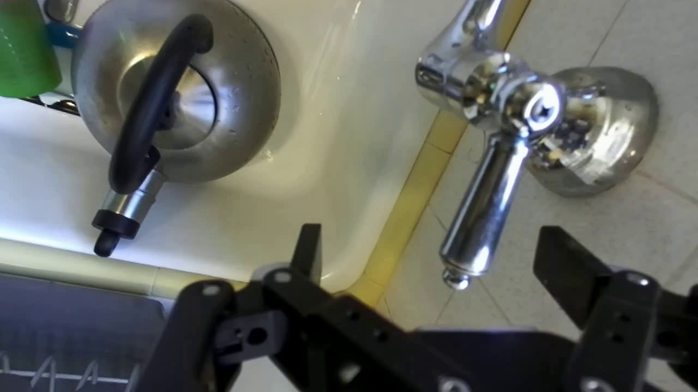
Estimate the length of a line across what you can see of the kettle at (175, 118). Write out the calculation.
Real size ≈ 16.9 cm
Edge pixels: (90, 130), (279, 105)
Size in pixels = √((279 − 90)² + (130 − 105)²) = 191 px
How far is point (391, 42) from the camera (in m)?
0.435
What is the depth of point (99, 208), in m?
0.385
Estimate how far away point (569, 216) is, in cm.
22.3
